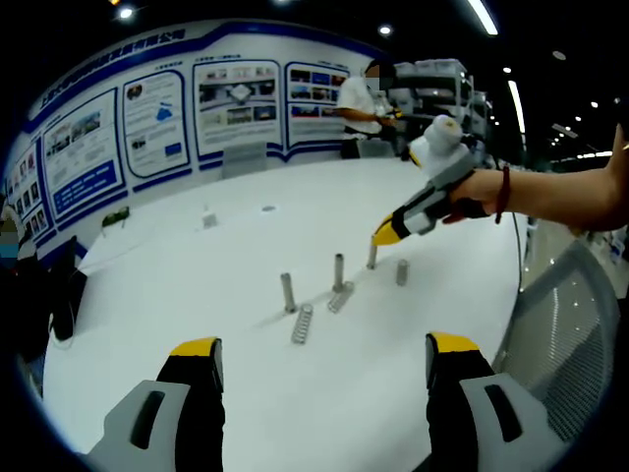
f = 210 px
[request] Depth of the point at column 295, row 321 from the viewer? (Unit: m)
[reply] approx. 0.248 m
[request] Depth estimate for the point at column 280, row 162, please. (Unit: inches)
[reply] approx. 91.0 in
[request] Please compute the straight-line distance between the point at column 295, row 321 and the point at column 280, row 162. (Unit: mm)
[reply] approx. 2344 mm
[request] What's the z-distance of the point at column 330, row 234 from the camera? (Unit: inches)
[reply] approx. 17.4 in
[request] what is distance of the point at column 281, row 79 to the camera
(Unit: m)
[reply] approx. 1.797 m
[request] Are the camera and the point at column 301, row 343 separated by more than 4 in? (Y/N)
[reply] Y
